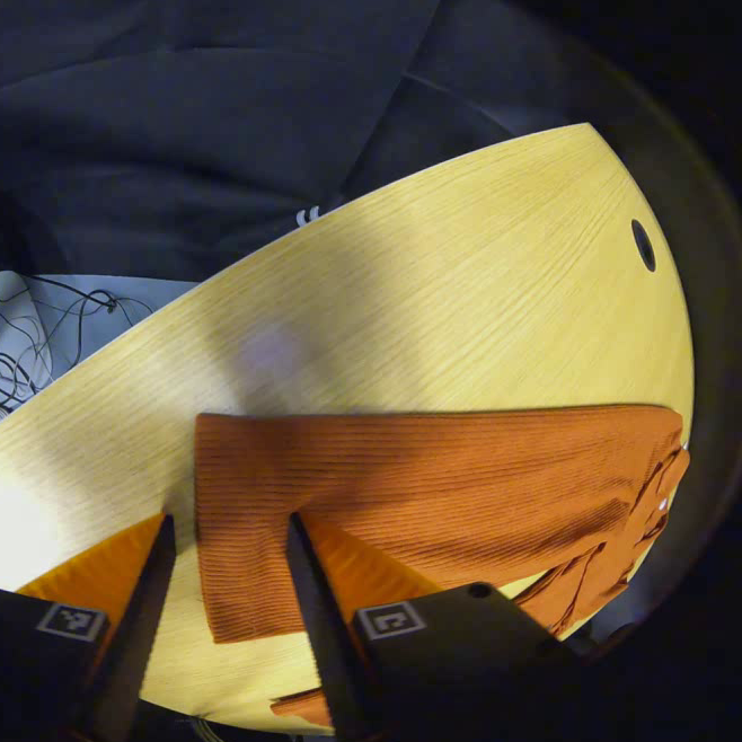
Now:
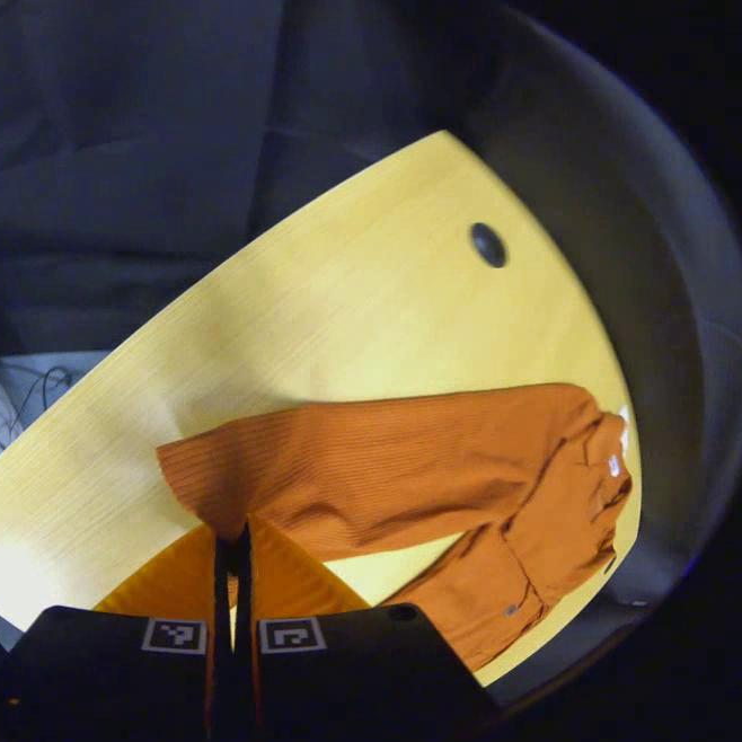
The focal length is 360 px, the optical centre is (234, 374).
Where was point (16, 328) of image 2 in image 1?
[62, 245]
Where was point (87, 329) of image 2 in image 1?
[143, 254]
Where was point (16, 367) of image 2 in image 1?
[54, 283]
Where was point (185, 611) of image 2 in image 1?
on the gripper
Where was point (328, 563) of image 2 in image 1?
hidden
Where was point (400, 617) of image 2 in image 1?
on the gripper
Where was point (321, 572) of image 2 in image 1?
on the gripper
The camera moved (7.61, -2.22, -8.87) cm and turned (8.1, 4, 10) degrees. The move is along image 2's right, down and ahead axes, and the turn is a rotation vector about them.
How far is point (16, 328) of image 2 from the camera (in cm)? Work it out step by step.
Same point in image 1: (62, 245)
Lens distortion: too large to triangulate
Depth ≈ 88.1 cm
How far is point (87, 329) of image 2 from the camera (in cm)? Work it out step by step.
Same point in image 1: (143, 254)
Lens distortion: too large to triangulate
Depth ≈ 92.6 cm
